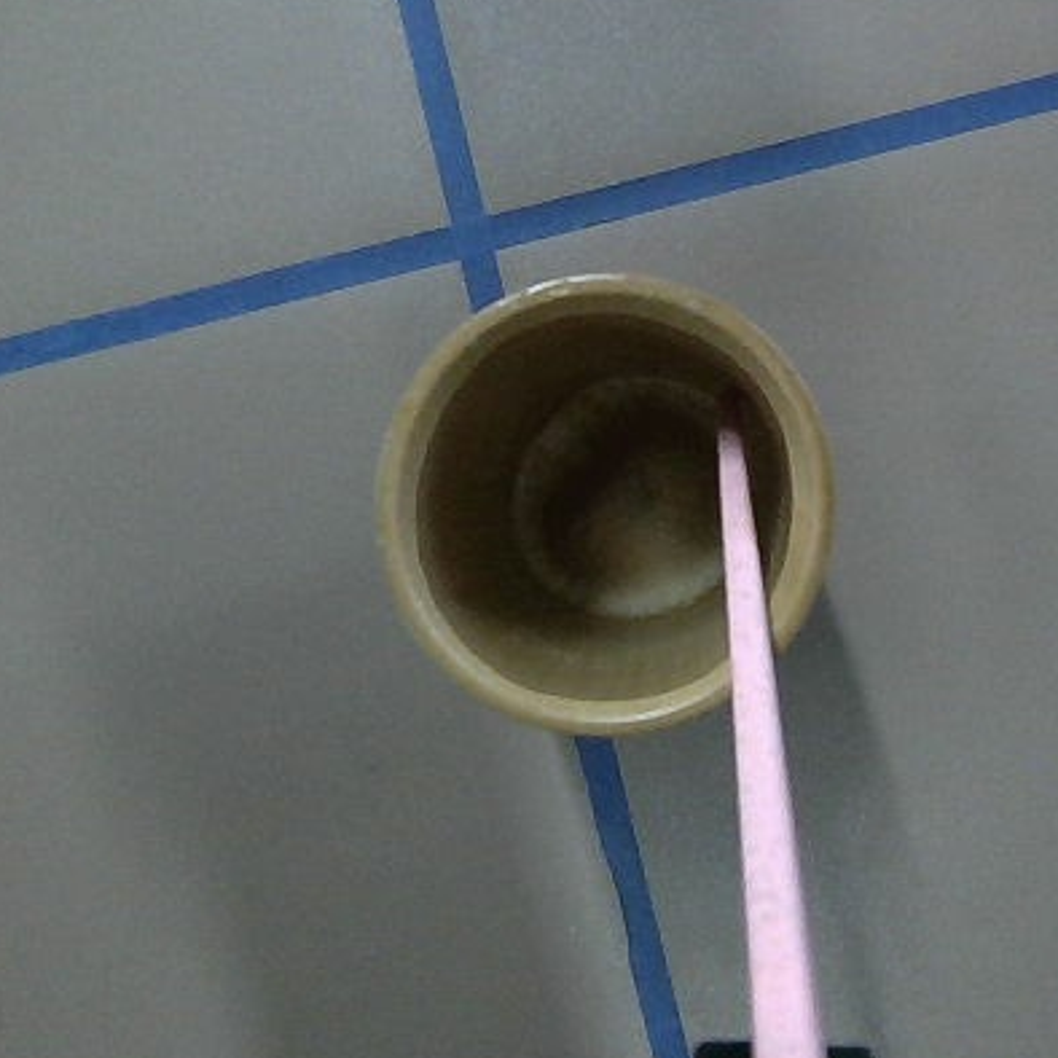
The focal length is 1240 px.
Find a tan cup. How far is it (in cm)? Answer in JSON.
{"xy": [549, 468], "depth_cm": 30.5}
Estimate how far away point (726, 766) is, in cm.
34.6
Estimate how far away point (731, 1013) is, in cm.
34.4
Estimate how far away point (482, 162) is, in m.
0.35
